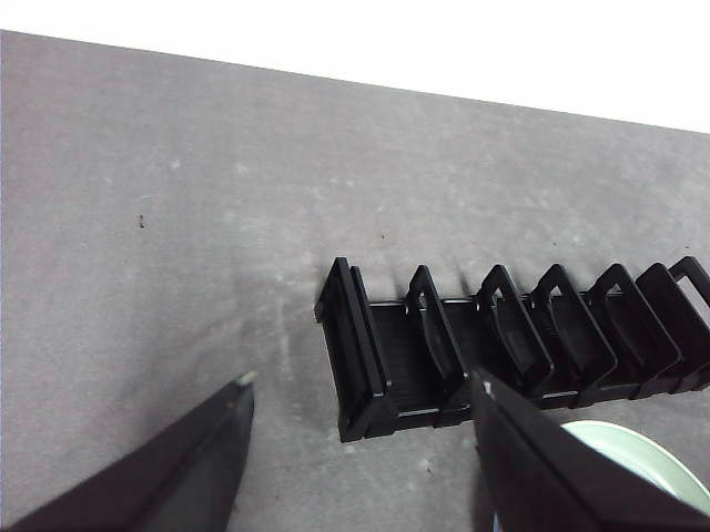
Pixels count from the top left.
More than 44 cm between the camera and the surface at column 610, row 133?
yes
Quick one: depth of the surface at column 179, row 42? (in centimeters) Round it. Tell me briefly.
Close to 63 cm.
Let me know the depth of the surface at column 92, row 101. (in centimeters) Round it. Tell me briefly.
55 cm from the camera.
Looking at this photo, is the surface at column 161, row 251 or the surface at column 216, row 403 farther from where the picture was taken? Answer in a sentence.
I'd go with the surface at column 161, row 251.
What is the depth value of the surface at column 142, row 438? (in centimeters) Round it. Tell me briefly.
35 cm or so.
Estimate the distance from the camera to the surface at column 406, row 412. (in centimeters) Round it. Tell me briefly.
Roughly 40 cm from the viewpoint.
